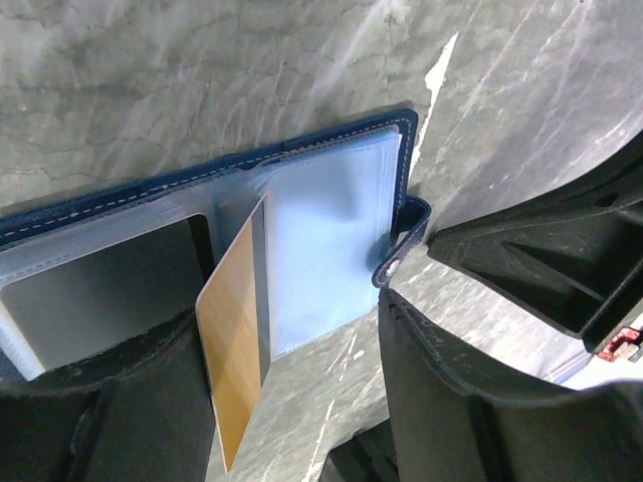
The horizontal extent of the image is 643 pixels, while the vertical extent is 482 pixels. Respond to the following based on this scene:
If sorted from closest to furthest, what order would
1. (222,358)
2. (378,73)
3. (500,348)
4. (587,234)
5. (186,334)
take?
(186,334) → (222,358) → (378,73) → (587,234) → (500,348)

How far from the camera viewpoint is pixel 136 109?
11.1 centimetres

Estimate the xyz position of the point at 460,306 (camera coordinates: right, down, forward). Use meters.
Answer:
(0.097, 0.046, 0.303)

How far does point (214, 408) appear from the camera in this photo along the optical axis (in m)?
0.124

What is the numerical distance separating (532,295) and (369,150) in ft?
0.381

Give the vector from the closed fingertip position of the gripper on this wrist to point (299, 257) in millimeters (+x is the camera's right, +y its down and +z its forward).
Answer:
(-3, -12, 24)

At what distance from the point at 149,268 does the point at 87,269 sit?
1.8 cm

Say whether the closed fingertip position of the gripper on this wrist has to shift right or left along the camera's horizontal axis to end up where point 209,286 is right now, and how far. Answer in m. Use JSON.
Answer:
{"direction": "left", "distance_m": 0.024}

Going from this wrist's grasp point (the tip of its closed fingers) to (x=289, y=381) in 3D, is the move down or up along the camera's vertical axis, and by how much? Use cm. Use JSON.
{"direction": "down", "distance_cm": 5.7}

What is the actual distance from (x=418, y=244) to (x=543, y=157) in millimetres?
94

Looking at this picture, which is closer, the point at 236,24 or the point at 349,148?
the point at 236,24

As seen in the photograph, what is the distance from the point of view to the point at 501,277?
214mm

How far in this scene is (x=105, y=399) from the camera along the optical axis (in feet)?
0.201

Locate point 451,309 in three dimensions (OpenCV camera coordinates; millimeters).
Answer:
(89, 47, 297)

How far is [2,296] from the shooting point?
11.7 cm

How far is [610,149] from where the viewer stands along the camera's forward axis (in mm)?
294

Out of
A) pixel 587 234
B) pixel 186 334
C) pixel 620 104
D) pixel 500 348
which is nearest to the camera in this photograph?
pixel 186 334

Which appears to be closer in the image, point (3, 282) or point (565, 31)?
point (3, 282)

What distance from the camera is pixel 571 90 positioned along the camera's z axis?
223mm

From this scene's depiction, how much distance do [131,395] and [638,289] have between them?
7.67 inches

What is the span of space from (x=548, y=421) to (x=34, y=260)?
0.411ft

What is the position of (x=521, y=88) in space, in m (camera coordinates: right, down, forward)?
(0.092, -0.070, 0.198)

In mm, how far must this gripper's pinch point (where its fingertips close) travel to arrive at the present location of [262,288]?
22

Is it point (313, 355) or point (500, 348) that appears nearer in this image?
point (313, 355)

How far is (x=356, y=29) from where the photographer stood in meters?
0.133

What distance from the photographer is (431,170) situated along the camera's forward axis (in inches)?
7.68

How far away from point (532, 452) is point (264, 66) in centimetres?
11.3
